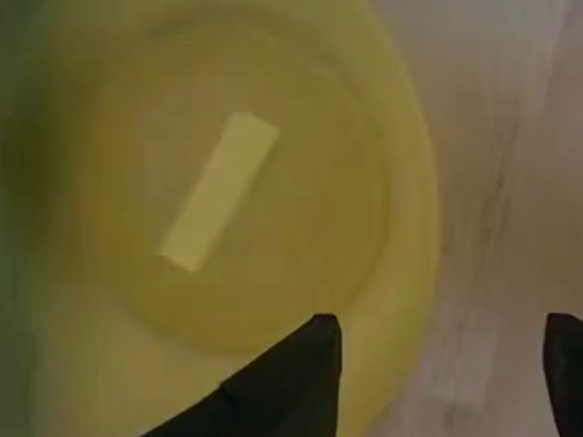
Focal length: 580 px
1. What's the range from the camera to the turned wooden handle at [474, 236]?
Not in the image.
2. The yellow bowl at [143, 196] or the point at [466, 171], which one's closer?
The point at [466, 171].
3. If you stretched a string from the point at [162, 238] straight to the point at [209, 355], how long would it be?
Approx. 32 millimetres.
